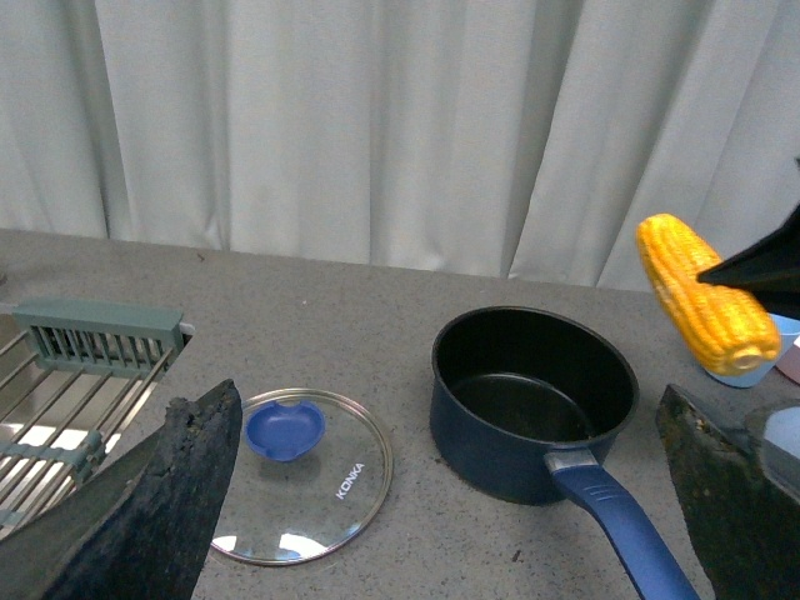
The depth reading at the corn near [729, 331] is 26.0 cm.
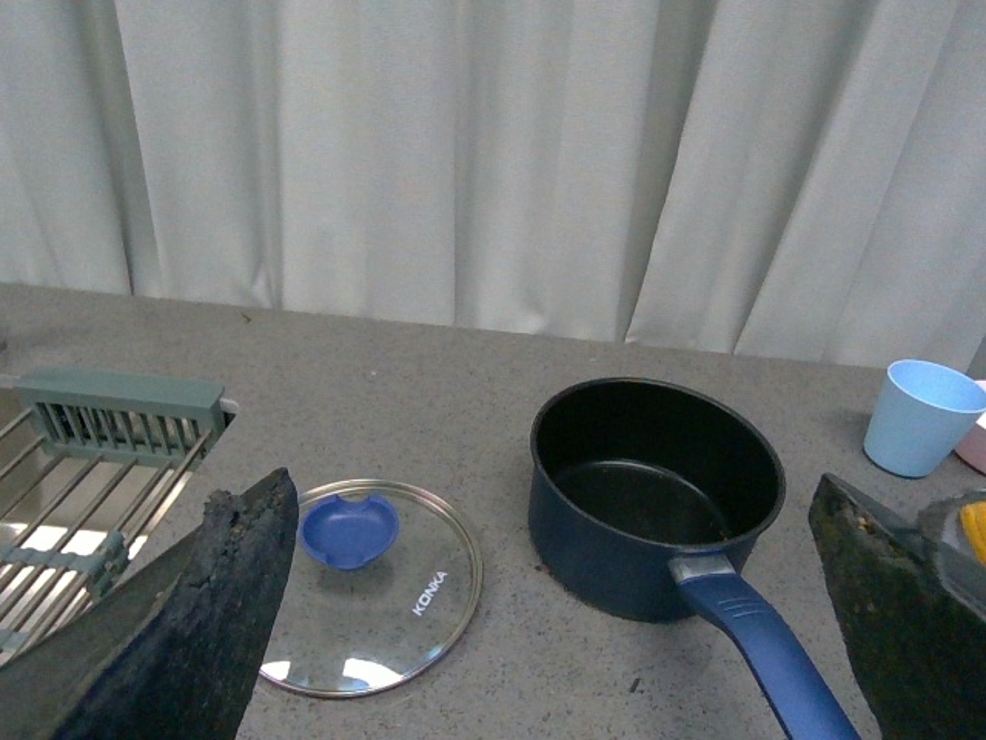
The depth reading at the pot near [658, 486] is 50.5 cm.
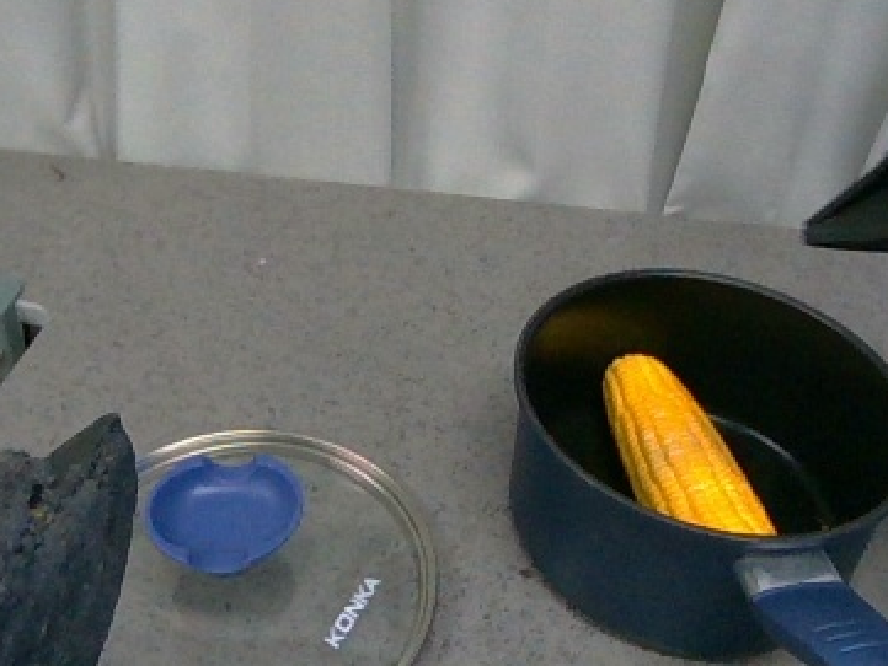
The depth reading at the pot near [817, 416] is 47.3 cm.
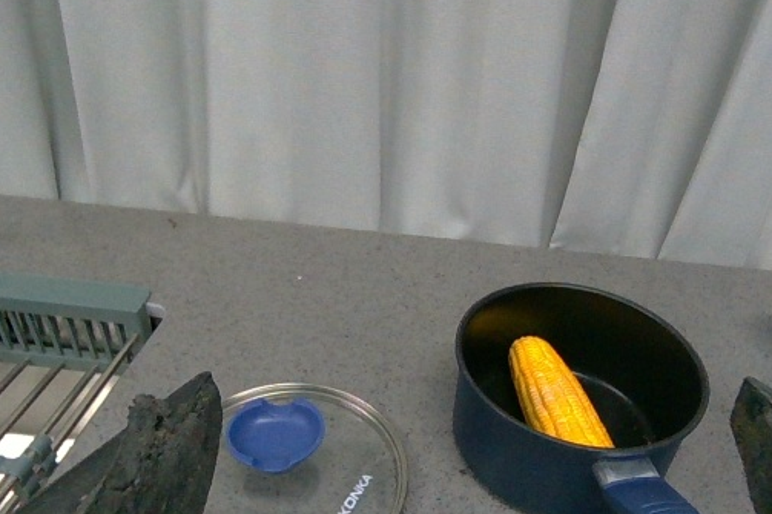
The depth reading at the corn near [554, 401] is 41.7 cm.
